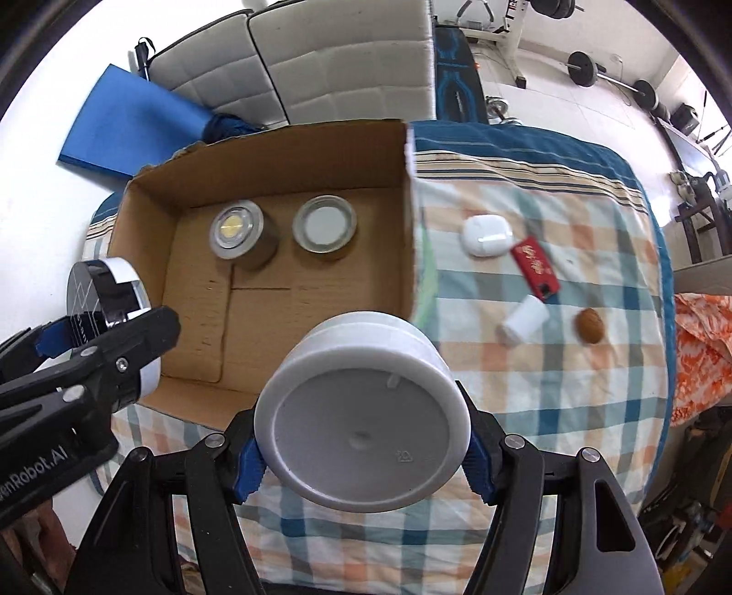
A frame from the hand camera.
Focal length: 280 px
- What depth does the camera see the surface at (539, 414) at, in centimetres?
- 24.5 centimetres
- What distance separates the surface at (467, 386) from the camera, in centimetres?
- 26.1 centimetres
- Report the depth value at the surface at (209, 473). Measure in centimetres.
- 6.0 centimetres
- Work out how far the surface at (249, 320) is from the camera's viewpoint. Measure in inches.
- 11.7 inches
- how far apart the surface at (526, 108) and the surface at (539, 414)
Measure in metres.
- 1.587 metres
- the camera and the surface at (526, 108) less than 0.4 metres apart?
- no
